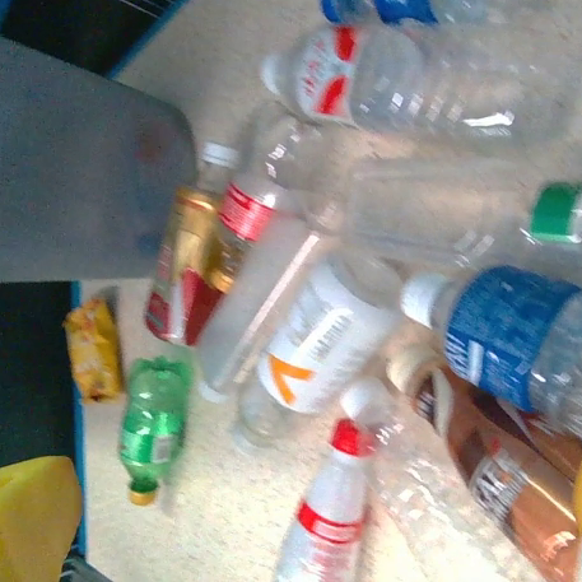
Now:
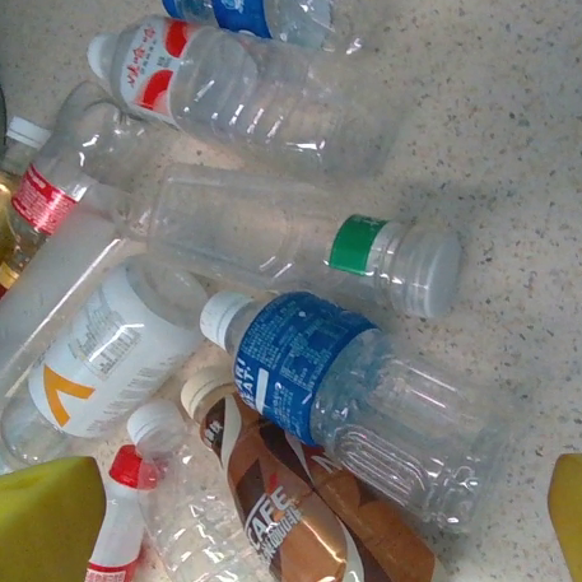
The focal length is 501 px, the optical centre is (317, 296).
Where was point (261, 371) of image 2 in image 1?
[474, 344]
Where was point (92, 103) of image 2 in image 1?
[273, 119]
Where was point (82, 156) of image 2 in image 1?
[271, 167]
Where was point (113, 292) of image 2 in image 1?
[322, 285]
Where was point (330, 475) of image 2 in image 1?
[552, 439]
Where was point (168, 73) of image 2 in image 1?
[342, 77]
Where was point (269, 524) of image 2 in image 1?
[497, 485]
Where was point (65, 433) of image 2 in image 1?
[290, 410]
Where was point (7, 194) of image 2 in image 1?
[211, 210]
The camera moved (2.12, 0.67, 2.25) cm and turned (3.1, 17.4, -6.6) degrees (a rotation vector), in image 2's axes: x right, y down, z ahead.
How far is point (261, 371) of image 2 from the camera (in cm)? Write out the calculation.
Match in image 1: (474, 344)
Lens distortion: small
Corrected for the turn = (474, 344) rotated by (-3.1, -17.4, 6.6) degrees = (310, 377)
Parallax in x = 310 - 261 = 49 px
Pixels from centre = 310 - 317 = -7 px
Depth = (focal length * move right - pixels from centre * move ahead) / parallax = (501 * 2.12 - (-7) * 2.25) / 49 = (1062.12 - (-15.75)) / 49 = 1077.87 / 49 = 22.0 cm
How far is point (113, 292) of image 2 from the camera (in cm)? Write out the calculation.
Match in image 1: (322, 285)
Lens distortion: small
Corrected for the turn = (322, 285) rotated by (-3.1, -17.4, 6.6) degrees = (165, 304)
Parallax in x = 165 - 113 = 52 px
Pixels from centre = 165 - 317 = -152 px
Depth = (focal length * move right - pixels from centre * move ahead) / parallax = (501 * 2.12 - (-152) * 2.25) / 52 = (1062.12 - (-342)) / 52 = 1404.12 / 52 = 27.0 cm
